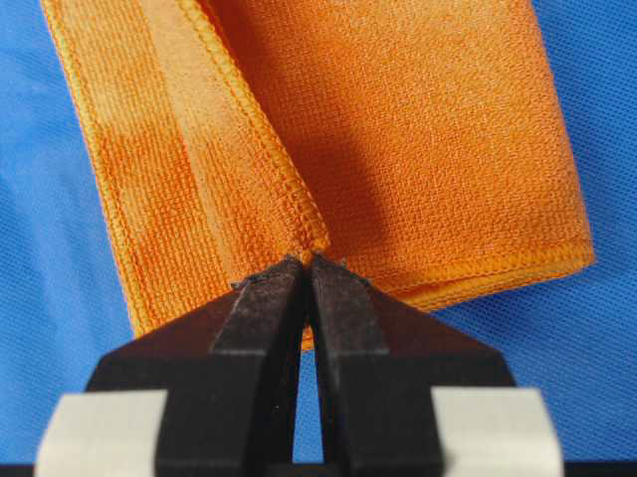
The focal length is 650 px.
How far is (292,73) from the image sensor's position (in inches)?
7.64

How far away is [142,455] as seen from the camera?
0.250 ft

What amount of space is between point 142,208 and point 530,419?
13.5cm

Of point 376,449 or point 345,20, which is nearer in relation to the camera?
point 376,449

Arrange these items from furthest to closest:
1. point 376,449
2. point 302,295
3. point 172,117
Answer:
point 172,117 → point 302,295 → point 376,449

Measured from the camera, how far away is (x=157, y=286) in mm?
180

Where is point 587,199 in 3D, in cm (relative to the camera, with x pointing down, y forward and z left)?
(-1.5, 19.9, -8.4)

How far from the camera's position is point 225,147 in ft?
0.57

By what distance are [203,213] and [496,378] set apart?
118 mm

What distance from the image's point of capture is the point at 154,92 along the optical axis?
18.8cm

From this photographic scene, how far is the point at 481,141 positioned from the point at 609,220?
50 mm

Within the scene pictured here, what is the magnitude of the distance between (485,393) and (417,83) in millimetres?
130

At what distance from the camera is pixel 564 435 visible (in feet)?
0.64

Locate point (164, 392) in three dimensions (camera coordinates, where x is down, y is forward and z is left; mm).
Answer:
(18, 79, 18)

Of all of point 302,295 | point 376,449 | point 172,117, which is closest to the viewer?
point 376,449

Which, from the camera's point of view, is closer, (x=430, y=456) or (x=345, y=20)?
(x=430, y=456)

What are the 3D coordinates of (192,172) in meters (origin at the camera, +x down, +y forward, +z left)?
(-0.021, 0.183, 0.034)

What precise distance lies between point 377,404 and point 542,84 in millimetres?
137

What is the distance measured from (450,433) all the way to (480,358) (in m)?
0.01

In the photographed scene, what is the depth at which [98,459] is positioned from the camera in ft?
0.24

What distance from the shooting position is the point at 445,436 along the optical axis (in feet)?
0.25

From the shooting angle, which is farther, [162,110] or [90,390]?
[162,110]

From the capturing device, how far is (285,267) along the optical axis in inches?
5.56
